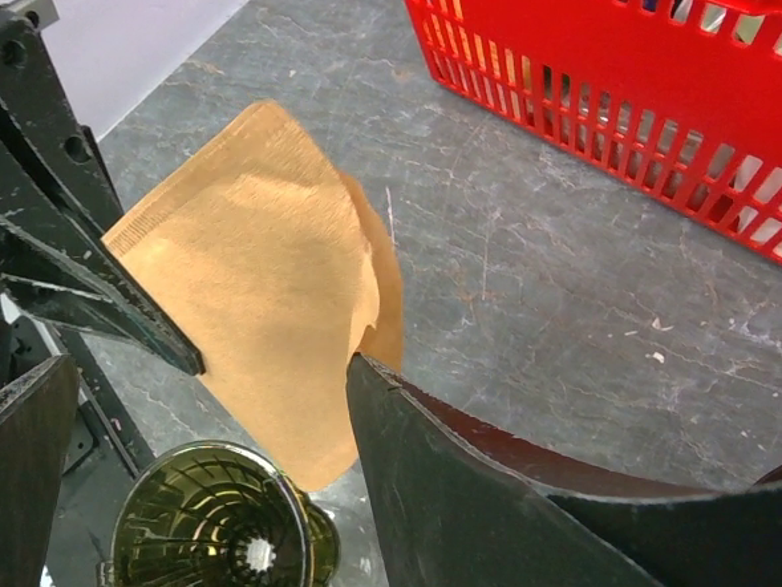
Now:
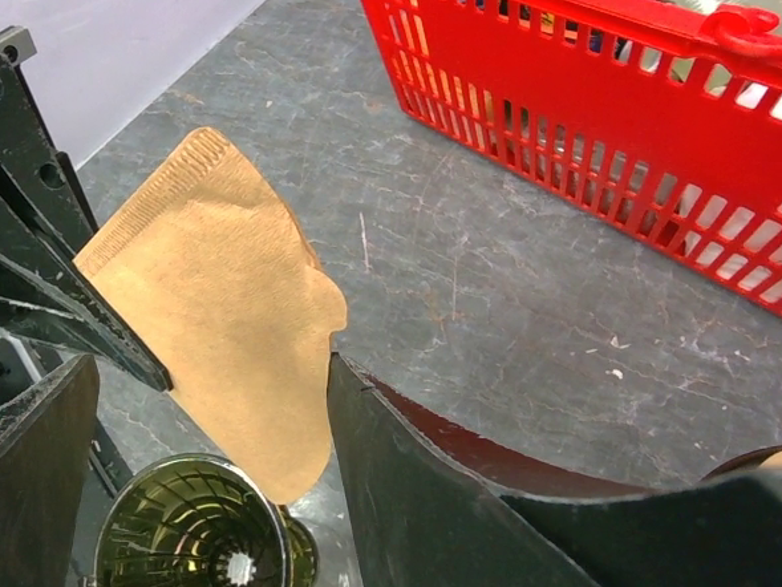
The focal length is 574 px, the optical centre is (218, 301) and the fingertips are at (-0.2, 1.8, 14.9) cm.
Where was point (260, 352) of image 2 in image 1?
[302, 335]
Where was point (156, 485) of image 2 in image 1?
[173, 471]
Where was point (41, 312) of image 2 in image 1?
[66, 294]
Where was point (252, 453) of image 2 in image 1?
[278, 435]
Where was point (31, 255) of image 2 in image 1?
[57, 233]
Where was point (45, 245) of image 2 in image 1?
[72, 222]
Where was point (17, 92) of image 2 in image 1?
[41, 60]
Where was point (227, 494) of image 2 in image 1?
[246, 482]
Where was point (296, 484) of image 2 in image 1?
[320, 468]
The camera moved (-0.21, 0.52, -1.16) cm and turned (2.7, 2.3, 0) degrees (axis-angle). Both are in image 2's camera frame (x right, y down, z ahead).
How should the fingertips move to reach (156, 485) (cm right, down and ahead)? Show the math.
Match in image 1: (173, 471)
Lens distortion: small
With the camera's turn undone = (173, 471) rotated by (-2.7, -2.3, 0) degrees = (149, 502)
Shift in y = 502 − 485 = 17 px
Pixels from centre = 502 − 301 = 201 px
Depth = (focal length × move down − pixels from centre × move ahead) ÷ shift = (574 × 0.52 − 201 × (-1.16)) ÷ 17 = (298.48 − (-233.16)) ÷ 17 = 531.64 ÷ 17 = 31.3 cm
Right of the camera = (x − centre x) × depth ÷ focal length = (156 − 218) × 31.3 ÷ 574 = -3.4 cm
Down from the camera = (y − centre y) × depth ÷ focal length = (485 − 301) × 31.3 ÷ 574 = 10.0 cm
From the fingertips = (right, down, depth) − fingertips = (-3.4, 10.0, 31.3) − (-0.2, 1.8, 14.9) = (-3.2, 8.2, 16.4) cm
Between the fingers? no
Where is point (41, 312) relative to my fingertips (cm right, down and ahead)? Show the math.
Match in image 1: (66, 294)
Lens distortion: small
With the camera's turn undone = (66, 294) rotated by (-2.7, -2.3, 0) degrees = (41, 321)
Shift in y = 321 − 312 = 9 px, too small to triangulate
Depth ≈ 21.6 cm
Right of the camera = (x − centre x) × depth ÷ focal length = (41 − 218) × 21.6 ÷ 574 = -6.7 cm
Down from the camera = (y − centre y) × depth ÷ focal length = (312 − 301) × 21.6 ÷ 574 = 0.4 cm
From the fingertips = (right, down, depth) − fingertips = (-6.7, 0.4, 21.6) − (-0.2, 1.8, 14.9) = (-6.5, -1.4, 6.7) cm
Between the fingers? no
